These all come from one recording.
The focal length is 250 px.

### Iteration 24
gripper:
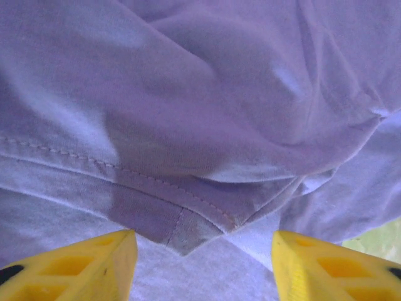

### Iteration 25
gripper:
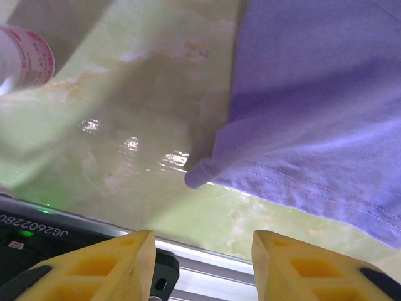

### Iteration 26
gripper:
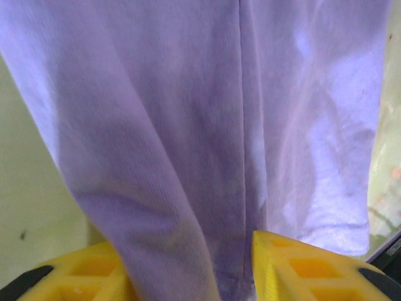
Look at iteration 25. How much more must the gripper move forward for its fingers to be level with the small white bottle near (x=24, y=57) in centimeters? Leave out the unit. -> 3.2
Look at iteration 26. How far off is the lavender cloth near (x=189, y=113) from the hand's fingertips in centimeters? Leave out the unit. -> 4.4
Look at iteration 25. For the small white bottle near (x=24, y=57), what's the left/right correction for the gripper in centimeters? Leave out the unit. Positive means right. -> -7.2
